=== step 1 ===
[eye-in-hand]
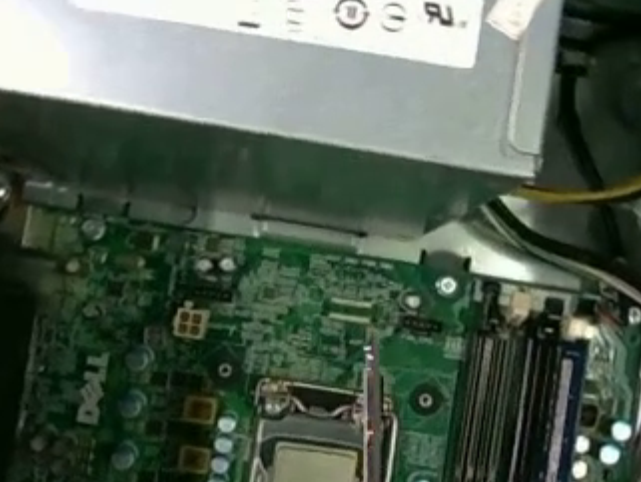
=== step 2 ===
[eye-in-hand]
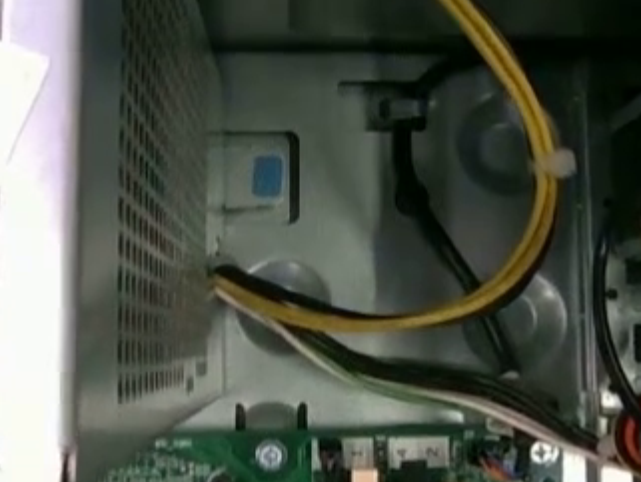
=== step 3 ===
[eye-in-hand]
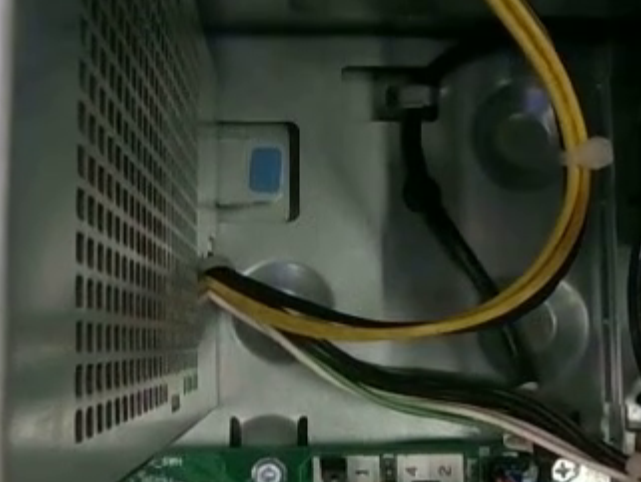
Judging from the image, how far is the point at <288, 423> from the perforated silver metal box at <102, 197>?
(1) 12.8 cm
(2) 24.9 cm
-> (1) 12.8 cm
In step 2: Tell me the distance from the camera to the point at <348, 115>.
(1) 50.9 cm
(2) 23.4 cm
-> (2) 23.4 cm
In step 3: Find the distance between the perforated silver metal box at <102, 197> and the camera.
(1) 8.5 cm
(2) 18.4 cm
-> (1) 8.5 cm
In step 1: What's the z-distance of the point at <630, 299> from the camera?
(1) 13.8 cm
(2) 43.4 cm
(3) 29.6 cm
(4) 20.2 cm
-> (3) 29.6 cm
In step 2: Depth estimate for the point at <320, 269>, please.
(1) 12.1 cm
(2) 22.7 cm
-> (2) 22.7 cm
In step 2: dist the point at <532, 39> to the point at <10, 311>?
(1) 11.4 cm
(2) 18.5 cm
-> (2) 18.5 cm
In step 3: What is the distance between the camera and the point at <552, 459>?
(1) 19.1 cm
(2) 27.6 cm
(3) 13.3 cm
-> (1) 19.1 cm
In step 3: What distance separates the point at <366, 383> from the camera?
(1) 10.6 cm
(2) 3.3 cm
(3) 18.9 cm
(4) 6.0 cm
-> (3) 18.9 cm
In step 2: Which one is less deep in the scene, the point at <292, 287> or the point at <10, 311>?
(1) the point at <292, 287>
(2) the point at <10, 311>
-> (2) the point at <10, 311>
